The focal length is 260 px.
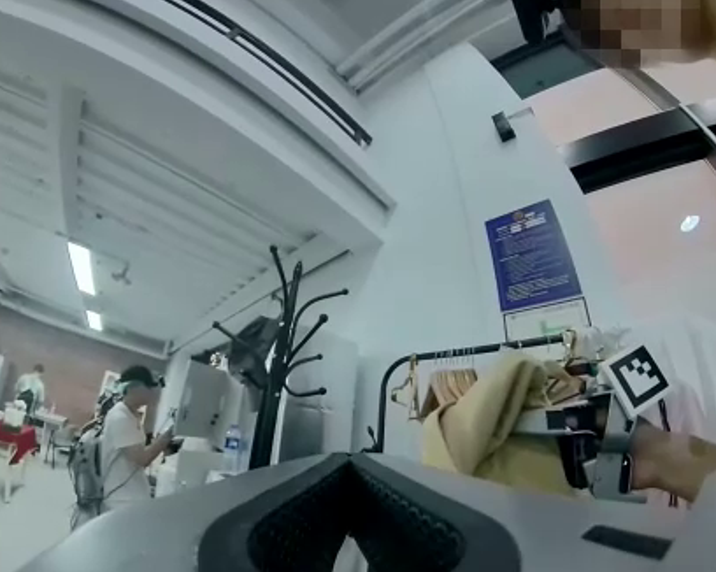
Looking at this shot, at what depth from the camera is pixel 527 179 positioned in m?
1.111

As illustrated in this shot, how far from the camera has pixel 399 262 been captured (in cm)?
146.9

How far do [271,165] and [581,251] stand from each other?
1.357m

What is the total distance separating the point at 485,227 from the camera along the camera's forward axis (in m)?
1.167

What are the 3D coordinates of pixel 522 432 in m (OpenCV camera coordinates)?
(0.179, 0.151, 0.234)

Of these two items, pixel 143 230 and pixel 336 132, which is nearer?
pixel 336 132

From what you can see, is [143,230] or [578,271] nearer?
[578,271]

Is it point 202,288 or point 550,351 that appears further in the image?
point 202,288

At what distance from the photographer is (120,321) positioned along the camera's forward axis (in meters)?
3.785

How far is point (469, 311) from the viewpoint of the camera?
1.049 meters

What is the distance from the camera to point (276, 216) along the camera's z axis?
187.1cm

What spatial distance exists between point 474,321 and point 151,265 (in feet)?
9.922

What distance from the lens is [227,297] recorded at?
9.875 feet

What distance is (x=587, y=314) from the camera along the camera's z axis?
28.89 inches

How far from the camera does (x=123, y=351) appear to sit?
12.553 ft

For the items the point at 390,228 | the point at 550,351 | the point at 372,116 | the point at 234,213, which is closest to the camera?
the point at 550,351

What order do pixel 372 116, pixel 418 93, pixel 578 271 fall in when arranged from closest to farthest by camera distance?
1. pixel 578 271
2. pixel 418 93
3. pixel 372 116

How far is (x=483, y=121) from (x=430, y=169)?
1.473 ft

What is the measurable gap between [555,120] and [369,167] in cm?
130.8

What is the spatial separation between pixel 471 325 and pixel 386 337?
42.4 centimetres

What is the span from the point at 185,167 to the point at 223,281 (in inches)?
58.39

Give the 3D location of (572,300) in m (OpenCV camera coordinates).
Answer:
(0.741, 0.030, 0.784)

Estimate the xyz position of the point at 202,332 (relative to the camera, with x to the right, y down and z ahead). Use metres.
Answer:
(-2.196, 0.617, 3.342)
